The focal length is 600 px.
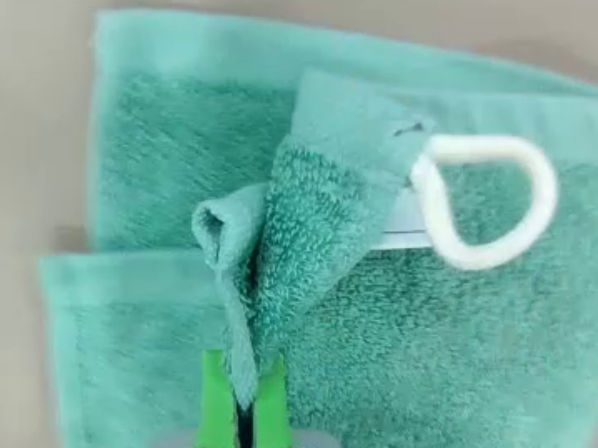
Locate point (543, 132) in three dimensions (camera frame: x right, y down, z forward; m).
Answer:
(0.071, -0.026, 0.163)

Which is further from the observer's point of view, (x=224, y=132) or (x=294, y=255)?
(x=224, y=132)

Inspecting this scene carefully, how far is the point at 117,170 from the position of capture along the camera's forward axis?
6.79 inches

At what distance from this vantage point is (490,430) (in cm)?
18.2

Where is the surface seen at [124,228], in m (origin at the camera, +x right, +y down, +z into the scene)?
(-0.053, 0.001, 0.177)

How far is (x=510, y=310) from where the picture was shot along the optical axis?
0.569 ft

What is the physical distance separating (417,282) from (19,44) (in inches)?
5.34

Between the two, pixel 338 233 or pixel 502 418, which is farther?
pixel 502 418

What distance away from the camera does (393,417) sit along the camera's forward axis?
0.176m

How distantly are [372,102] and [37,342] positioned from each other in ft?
0.455

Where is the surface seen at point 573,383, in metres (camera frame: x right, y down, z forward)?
(0.093, 0.053, 0.184)

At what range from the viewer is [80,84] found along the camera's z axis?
0.546 ft

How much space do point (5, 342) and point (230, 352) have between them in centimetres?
10.3

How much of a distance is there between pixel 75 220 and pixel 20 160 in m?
0.026

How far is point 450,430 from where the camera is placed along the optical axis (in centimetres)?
18.0

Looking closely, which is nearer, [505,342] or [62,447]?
[505,342]

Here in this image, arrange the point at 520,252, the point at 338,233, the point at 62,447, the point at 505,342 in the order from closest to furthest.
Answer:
the point at 338,233, the point at 520,252, the point at 505,342, the point at 62,447

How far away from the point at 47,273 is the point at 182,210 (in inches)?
1.92

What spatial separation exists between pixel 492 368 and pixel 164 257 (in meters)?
0.106

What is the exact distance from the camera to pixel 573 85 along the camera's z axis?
0.172 meters

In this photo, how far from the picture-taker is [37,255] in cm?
18.0

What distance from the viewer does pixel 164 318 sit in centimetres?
18.3

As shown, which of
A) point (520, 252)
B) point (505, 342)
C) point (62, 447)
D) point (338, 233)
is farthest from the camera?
point (62, 447)
